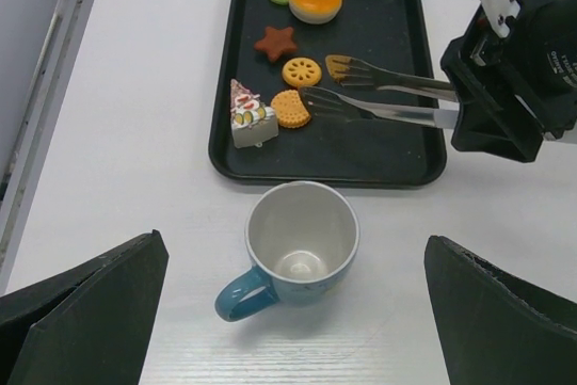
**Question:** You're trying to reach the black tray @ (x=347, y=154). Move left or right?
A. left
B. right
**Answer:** B

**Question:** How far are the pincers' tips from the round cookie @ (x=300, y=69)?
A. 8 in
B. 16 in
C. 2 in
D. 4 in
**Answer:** B

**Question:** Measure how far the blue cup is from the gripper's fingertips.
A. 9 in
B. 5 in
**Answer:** A

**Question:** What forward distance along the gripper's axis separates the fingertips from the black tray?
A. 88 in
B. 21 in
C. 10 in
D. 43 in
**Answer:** C

